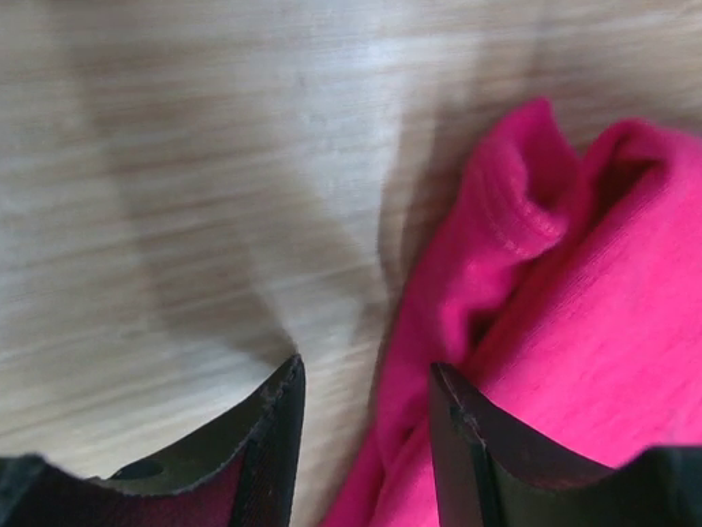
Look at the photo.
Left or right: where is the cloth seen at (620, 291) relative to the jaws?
Right.
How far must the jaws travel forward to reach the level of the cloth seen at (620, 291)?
0.010 m.
